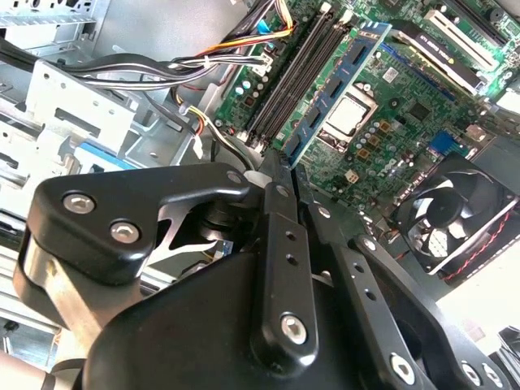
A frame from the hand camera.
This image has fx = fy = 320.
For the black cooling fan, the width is nine centimetres.
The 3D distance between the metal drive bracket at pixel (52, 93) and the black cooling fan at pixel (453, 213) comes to thirty-two centimetres.
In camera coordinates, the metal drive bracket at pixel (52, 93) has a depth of nineteen centimetres.
